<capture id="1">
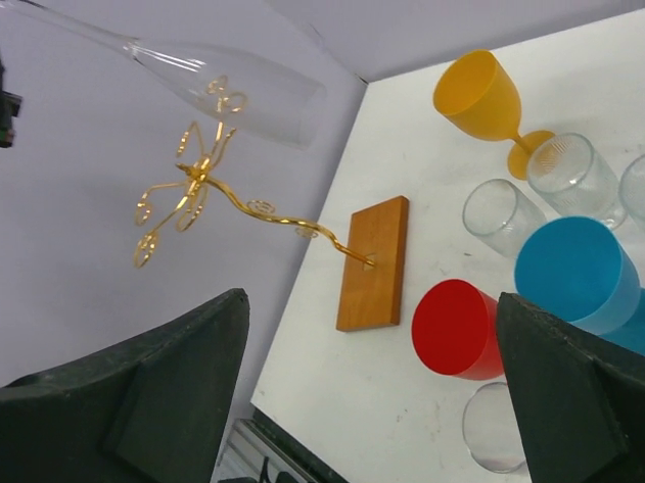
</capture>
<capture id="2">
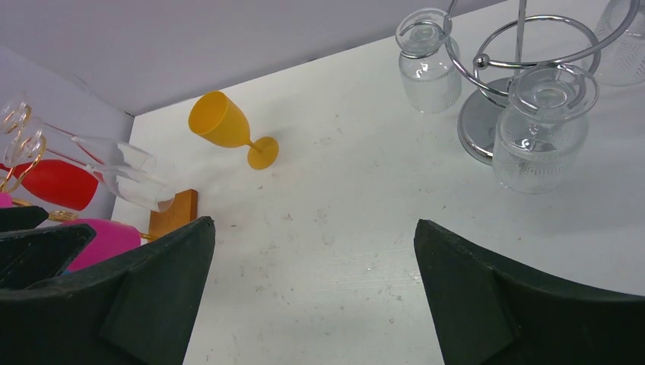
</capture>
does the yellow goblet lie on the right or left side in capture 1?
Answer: right
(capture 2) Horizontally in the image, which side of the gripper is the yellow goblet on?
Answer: left
